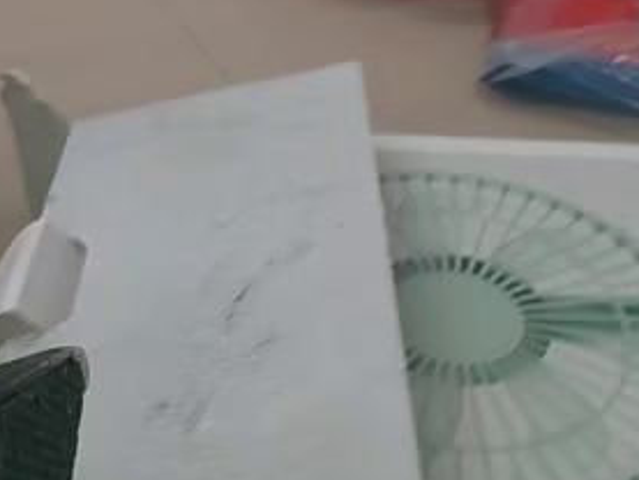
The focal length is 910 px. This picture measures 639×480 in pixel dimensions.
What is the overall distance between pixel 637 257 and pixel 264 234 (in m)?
0.09

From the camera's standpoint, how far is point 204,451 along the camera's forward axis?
146 millimetres

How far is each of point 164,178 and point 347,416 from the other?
0.10 metres

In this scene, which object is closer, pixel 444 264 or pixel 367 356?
pixel 367 356

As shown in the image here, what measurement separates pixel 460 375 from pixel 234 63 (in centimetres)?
32.7

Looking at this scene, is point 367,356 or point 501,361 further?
point 501,361

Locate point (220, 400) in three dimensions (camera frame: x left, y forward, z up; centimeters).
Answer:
(1.7, 15.5, -2.8)

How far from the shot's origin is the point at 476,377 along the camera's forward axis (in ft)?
0.59

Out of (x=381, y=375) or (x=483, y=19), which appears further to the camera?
(x=483, y=19)

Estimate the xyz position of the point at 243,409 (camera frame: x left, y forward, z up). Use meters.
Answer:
(0.013, 0.152, -0.029)

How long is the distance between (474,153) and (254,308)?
103mm

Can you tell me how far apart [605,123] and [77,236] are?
31.9 centimetres

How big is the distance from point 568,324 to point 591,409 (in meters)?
0.03

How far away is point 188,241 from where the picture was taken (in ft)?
0.64

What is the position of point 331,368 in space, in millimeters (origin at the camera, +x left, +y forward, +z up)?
(-2, 155, -22)

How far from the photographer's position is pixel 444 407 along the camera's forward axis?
0.567 ft

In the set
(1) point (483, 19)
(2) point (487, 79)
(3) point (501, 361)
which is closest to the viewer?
(3) point (501, 361)

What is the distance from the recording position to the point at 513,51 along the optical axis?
0.44 m

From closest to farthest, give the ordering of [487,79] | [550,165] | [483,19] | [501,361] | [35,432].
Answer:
[35,432]
[501,361]
[550,165]
[487,79]
[483,19]

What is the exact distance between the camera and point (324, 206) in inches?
7.62

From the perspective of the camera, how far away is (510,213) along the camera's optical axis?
229 millimetres

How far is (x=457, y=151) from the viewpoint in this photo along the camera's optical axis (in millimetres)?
252

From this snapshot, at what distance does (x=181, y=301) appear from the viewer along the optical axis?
17.9 cm
